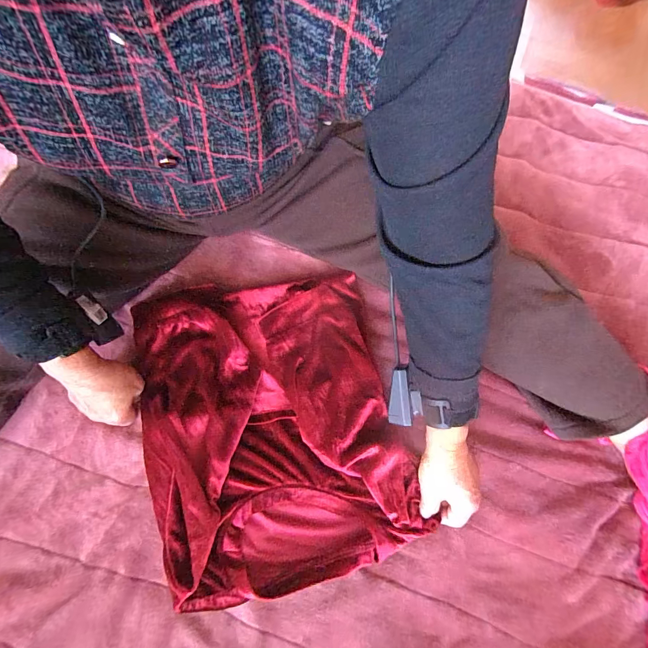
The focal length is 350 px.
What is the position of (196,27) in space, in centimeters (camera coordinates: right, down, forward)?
(-6.6, -15.1, 18.6)

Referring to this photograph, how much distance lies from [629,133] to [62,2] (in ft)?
2.729

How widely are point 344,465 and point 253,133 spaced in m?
0.367

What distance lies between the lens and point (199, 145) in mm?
286

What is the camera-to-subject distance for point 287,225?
482mm

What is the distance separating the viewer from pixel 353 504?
44.1 cm

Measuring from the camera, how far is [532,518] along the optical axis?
0.442 meters

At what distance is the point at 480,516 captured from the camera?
1.447 ft

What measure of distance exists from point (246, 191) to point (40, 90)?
200mm

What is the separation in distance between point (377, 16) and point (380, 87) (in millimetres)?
31

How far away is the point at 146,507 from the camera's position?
0.442 m

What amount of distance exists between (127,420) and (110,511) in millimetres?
113

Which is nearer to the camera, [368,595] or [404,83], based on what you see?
[404,83]

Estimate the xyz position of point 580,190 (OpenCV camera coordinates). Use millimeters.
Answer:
(422, -219, 592)

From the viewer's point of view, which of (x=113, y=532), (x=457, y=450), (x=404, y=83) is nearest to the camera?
(x=404, y=83)

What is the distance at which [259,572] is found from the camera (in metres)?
0.413

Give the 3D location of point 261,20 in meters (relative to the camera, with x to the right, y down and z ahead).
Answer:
(-0.037, -0.176, 0.211)

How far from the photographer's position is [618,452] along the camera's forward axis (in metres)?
0.497

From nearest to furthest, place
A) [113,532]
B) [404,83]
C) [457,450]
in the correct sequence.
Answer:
[404,83], [457,450], [113,532]

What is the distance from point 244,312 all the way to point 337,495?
27.8 cm

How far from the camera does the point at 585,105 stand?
662 mm

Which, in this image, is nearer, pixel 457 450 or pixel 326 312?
pixel 457 450

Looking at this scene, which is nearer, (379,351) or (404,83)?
(404,83)
